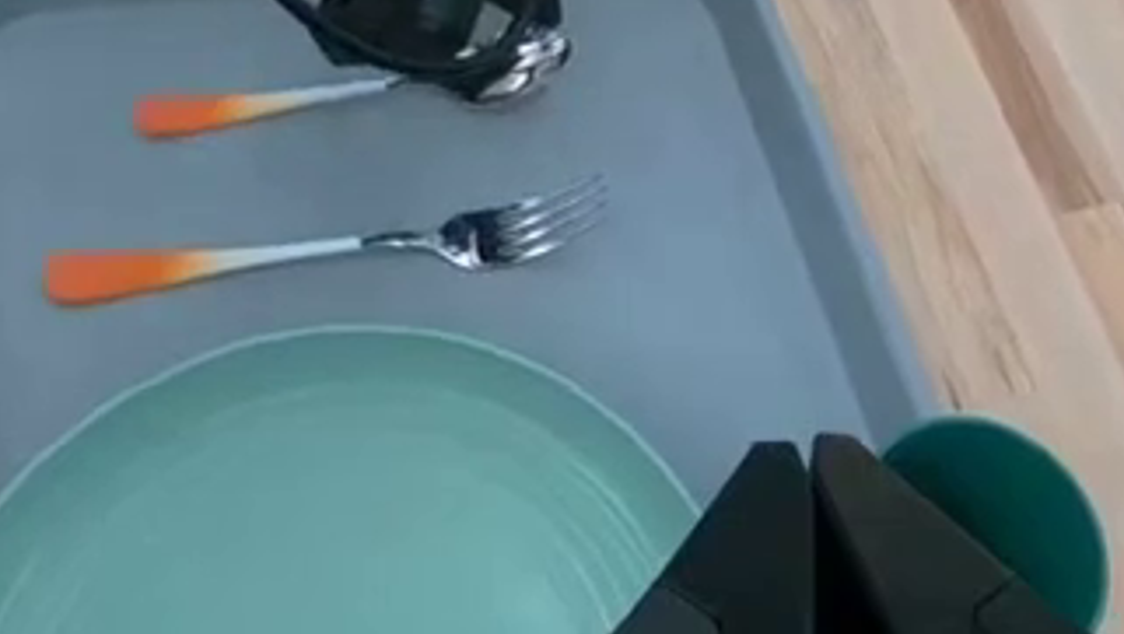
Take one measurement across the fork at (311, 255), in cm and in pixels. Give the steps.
Real size ~ 21.4 cm
Edge pixels: (47, 294), (602, 214)
Size in the image = sqrt((602 - 47)**2 + (294 - 214)**2) = 561 px
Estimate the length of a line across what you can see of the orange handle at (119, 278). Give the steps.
Real size ~ 5.4 cm
Edge pixels: (47, 278), (197, 278)
Size in the image = 197 - 47 = 150 px
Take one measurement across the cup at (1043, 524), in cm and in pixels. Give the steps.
Real size ~ 7.0 cm
Edge pixels: (928, 424), (1108, 580)
Size in the image = sqrt((1108 - 928)**2 + (580 - 424)**2) = 238 px
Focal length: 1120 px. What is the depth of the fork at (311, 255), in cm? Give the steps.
Depth = focal length * real size / size in the image = 1120 * 21.4 / 561 = 42.7 cm
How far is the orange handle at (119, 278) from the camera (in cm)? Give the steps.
Depth = focal length * real size / size in the image = 1120 * 5.4 / 150 = 40.3 cm
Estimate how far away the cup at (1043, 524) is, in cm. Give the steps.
Depth = focal length * real size / size in the image = 1120 * 7.0 / 238 = 32.9 cm
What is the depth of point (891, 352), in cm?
44.9
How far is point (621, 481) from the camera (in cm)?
40.2
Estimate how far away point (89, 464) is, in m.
0.362
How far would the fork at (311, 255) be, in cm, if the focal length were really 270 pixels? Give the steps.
Depth = focal length * real size / size in the image = 270 * 21.4 / 561 = 10.3 cm
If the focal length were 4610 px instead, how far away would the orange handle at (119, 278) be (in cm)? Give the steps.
Depth = focal length * real size / size in the image = 4610 * 5.4 / 150 = 166.0 cm
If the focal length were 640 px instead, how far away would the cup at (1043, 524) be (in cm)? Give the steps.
Depth = focal length * real size / size in the image = 640 * 7.0 / 238 = 18.8 cm
